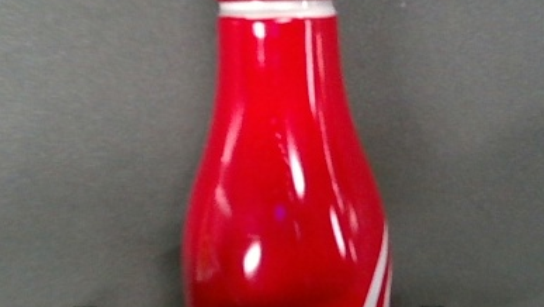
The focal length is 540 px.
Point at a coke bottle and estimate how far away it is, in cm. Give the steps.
Position in the image: (286, 230)
Opposite edges: (193, 190), (377, 190)
Size in pixels = 377 − 193 = 184 px
Actual size ≈ 4.4 cm
Depth = focal length × actual size / size in pixels = 540 × 4.4 / 184 = 12.9 cm
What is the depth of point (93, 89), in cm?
14.9
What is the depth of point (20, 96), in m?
0.150
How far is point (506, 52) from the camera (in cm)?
14.8
